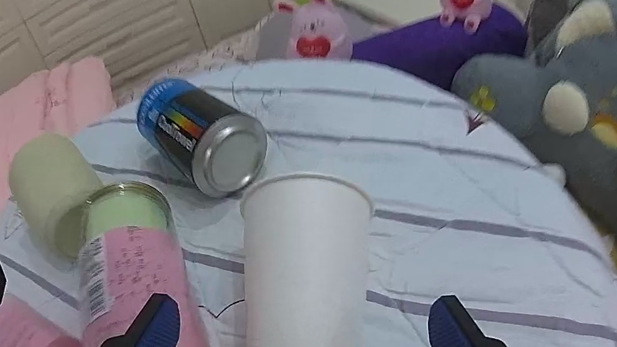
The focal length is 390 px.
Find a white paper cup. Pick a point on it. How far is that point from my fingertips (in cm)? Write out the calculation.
Where the fingertips would meet: pixel (306, 305), depth ≈ 12.9 cm
White paper cup: pixel (307, 224), depth ≈ 17.0 cm
Ahead = object depth - fingertip depth = 17.0 - 12.9 = 4.1 cm
Right of the fingertips ≈ 0.1 cm
Down from the fingertips ≈ -2.5 cm
Straight-line distance = √(ahead² + right² + down²) = √(4.1² + 0.1² + (-2.5)²) = 4.8 cm
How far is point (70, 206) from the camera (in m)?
0.230
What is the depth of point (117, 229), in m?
0.192
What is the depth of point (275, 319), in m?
0.156
